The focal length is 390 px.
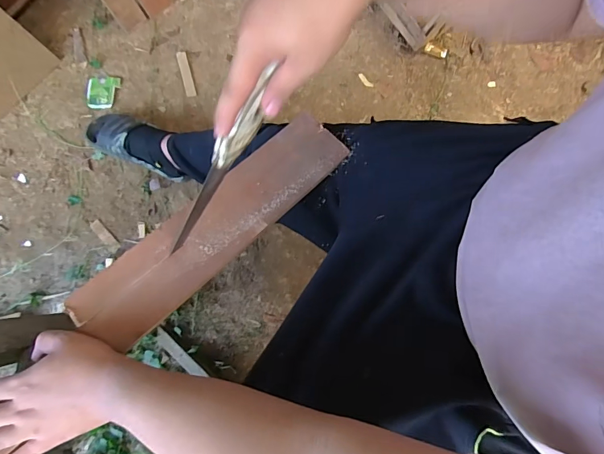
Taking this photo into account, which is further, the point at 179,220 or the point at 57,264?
the point at 57,264

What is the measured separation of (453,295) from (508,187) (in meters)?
0.126

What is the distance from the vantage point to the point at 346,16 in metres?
0.270

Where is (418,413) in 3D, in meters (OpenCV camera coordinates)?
(0.106, 0.169, 0.349)

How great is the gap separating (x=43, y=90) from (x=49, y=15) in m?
0.220

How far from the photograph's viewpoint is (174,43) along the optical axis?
110.5cm

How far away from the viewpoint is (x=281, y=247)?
3.358 feet

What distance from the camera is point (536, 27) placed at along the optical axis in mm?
348

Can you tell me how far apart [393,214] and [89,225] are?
2.842ft

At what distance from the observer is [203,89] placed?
42.32 inches

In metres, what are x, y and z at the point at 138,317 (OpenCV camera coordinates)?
(-0.193, 0.108, 0.479)

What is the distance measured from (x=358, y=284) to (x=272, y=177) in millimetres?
198

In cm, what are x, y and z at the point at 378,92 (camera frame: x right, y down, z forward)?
(21.1, -36.6, 105.3)

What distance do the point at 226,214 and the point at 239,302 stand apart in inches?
21.00

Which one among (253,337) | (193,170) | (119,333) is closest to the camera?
(119,333)

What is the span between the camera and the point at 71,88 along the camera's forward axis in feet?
3.544

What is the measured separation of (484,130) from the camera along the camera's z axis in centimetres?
48.9

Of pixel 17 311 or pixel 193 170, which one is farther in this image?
pixel 17 311

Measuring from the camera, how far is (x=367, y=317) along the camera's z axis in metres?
0.428

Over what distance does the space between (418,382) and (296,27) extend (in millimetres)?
324

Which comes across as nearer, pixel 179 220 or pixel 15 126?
pixel 179 220

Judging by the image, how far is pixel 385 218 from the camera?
49.1cm

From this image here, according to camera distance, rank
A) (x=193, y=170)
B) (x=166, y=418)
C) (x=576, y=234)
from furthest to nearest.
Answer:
(x=193, y=170)
(x=166, y=418)
(x=576, y=234)
